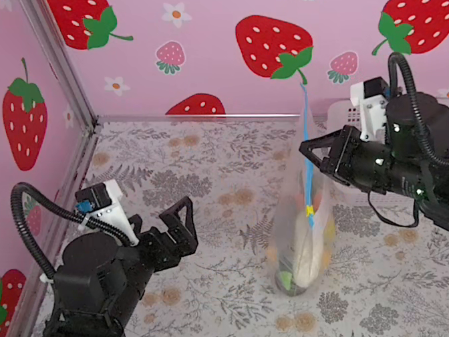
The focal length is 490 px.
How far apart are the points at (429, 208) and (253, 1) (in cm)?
67.8
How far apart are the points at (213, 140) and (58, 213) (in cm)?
64.0
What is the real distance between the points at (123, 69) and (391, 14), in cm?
63.1
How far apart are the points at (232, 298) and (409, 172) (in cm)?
51.5
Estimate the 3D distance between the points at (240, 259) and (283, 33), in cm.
50.5
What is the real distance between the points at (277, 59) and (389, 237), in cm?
48.5
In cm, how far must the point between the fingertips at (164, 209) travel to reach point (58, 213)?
17.6
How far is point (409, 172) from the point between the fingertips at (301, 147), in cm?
18.4
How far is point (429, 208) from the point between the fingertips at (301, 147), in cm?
22.3
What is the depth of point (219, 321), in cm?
91.0
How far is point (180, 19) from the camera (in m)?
1.069
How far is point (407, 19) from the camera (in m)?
1.069
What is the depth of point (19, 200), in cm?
48.7
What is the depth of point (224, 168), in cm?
114.4
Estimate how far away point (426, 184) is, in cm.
53.9
